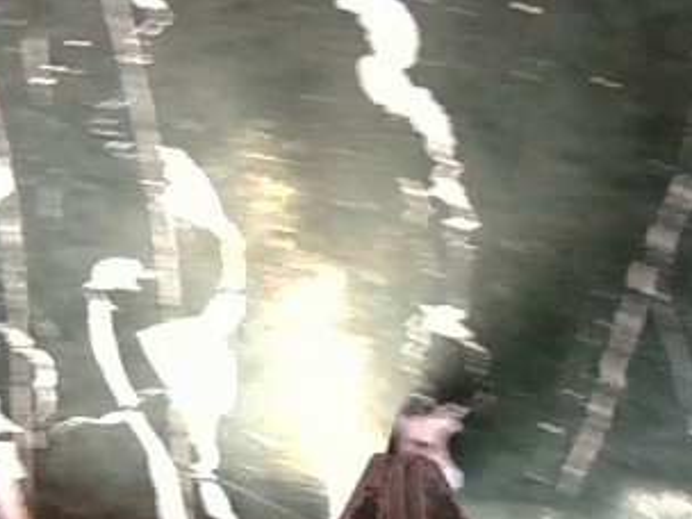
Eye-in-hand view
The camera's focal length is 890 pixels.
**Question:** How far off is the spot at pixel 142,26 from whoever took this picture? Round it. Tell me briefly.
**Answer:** Somewhere near 14 cm.

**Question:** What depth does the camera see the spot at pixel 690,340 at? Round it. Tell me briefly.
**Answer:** Approximately 13 cm.

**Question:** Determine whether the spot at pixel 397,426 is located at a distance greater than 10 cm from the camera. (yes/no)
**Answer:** yes

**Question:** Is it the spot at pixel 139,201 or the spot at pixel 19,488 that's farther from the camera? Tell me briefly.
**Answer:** Farther: the spot at pixel 19,488

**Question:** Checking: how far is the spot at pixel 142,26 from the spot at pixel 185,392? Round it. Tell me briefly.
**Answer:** About 6 cm.

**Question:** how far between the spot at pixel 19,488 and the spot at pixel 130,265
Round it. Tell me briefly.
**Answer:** approx 5 cm

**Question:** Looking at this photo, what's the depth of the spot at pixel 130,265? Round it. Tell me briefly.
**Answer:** 15 cm from the camera.

